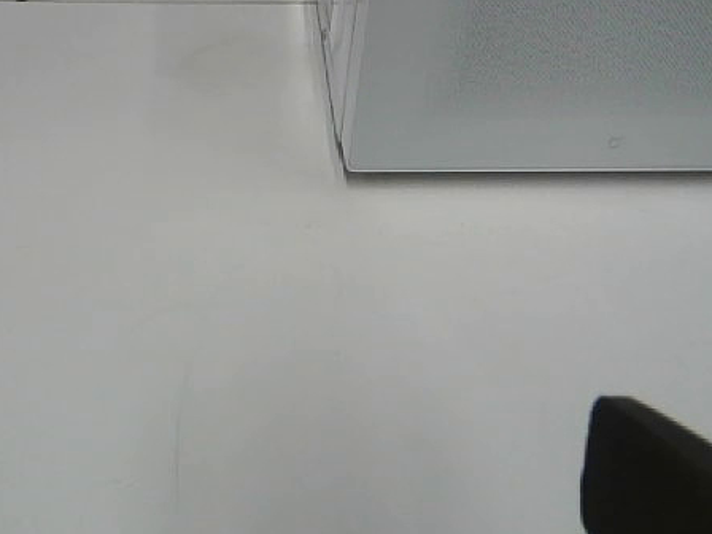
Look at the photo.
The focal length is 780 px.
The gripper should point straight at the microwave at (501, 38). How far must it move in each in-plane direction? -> 13.9 cm right, then 2.6 cm up.
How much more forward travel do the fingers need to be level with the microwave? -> 36.0 cm.
